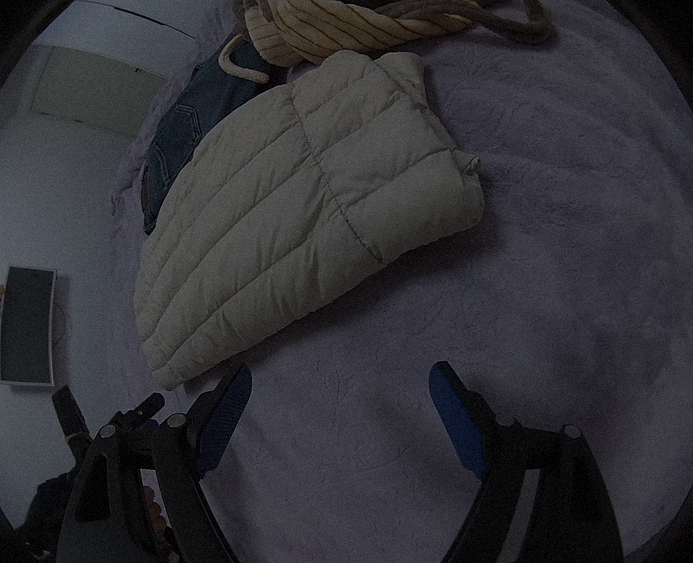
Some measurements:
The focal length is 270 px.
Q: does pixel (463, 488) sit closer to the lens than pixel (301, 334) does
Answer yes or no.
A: Yes.
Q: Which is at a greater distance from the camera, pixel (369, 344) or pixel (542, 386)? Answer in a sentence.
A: Depth comparison of pixel (369, 344) and pixel (542, 386): the farther is pixel (369, 344).
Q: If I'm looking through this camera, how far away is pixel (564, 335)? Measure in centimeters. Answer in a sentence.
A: Pixel (564, 335) appears at a camera distance of 10.6 centimetres.
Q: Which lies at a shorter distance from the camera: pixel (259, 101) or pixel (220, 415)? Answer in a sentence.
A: Checking pixel (259, 101) against pixel (220, 415), the one with less depth is pixel (220, 415).
